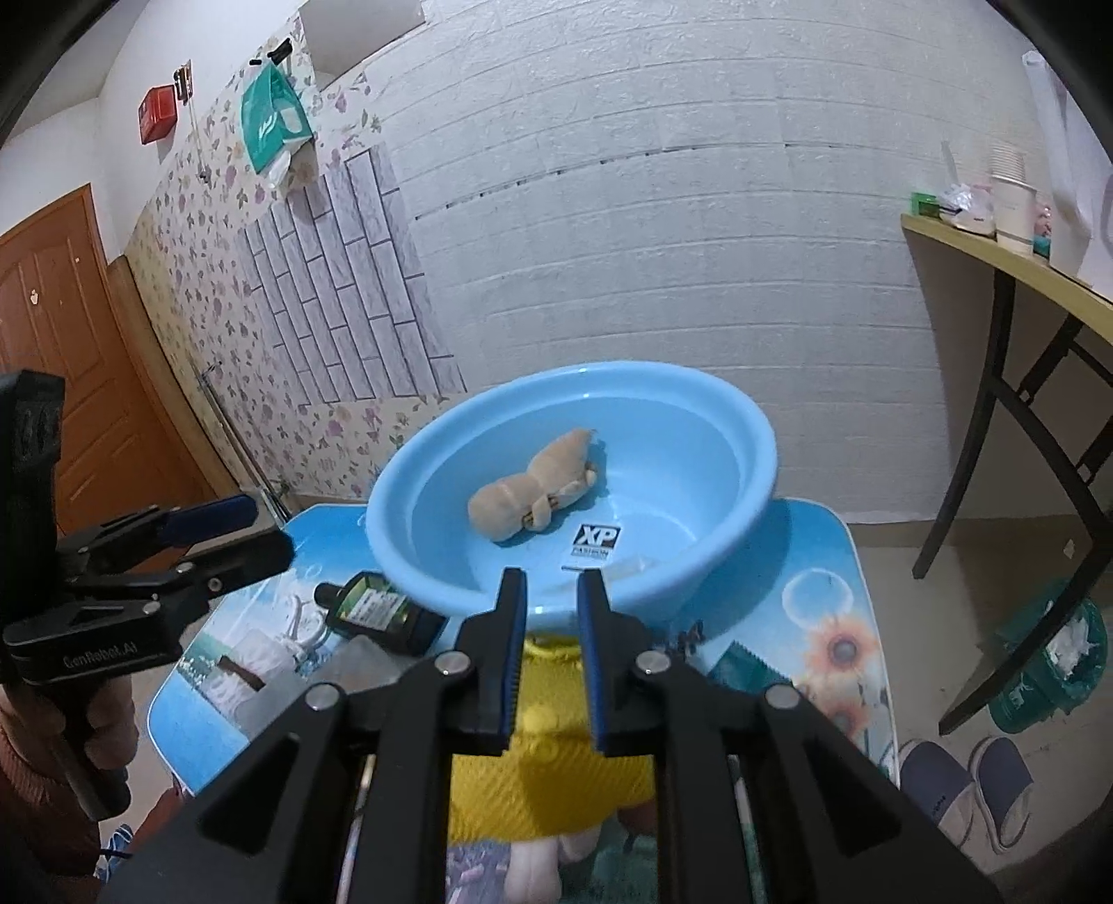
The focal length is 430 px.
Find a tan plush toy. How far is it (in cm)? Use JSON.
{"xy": [558, 475], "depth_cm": 33.3}
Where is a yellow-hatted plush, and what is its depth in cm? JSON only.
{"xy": [550, 786], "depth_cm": 12.0}
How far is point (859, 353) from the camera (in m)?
0.59
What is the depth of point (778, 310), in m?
0.61
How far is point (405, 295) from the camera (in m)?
0.82
